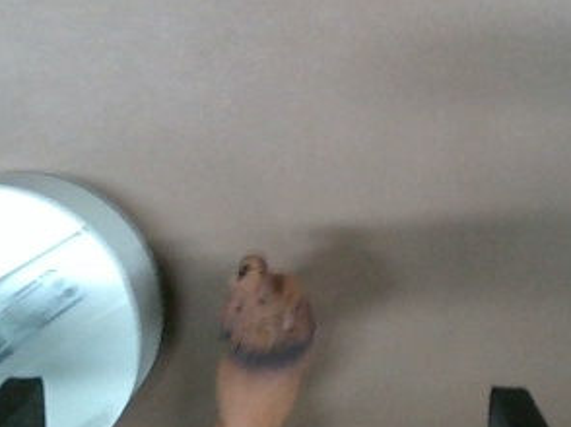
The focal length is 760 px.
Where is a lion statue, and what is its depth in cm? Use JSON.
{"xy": [265, 371], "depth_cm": 25.0}
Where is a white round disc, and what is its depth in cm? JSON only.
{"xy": [8, 301], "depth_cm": 29.1}
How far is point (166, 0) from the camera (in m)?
0.300
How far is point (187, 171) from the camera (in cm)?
30.8
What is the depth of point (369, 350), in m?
0.314
